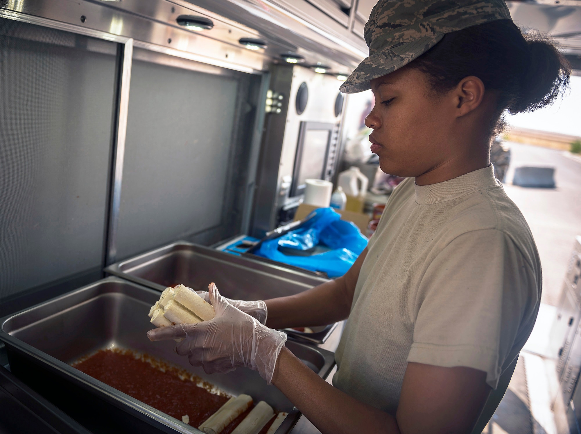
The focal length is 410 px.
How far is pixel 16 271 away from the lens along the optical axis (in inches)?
55.8

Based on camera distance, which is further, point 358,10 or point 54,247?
point 358,10

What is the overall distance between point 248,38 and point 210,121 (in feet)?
2.01

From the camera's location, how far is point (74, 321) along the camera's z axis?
1491mm

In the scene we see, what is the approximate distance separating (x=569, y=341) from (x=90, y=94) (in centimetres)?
353

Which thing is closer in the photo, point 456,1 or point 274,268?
point 456,1

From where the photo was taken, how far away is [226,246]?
8.27 ft

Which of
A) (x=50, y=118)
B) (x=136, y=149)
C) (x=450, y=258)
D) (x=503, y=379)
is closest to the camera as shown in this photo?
(x=450, y=258)

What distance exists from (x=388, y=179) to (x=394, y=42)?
372cm

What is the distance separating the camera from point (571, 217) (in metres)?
10.3

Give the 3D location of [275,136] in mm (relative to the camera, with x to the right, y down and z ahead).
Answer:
(-97, -522, 2676)

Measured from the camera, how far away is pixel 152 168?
6.53 feet

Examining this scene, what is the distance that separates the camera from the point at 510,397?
127 inches

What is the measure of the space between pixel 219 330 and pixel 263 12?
2.97 ft

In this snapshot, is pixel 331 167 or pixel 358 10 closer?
pixel 358 10

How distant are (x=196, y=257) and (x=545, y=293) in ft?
17.4

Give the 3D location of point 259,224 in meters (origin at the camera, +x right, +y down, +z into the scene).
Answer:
(-0.21, 0.05, 2.81)

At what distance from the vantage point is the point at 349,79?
97 cm

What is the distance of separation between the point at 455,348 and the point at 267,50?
6.05 feet

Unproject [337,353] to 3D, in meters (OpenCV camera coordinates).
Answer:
(0.14, 0.40, 1.21)

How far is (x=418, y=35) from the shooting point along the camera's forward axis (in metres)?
0.87

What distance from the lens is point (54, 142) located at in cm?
145

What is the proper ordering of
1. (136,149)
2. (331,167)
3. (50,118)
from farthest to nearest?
(331,167), (136,149), (50,118)
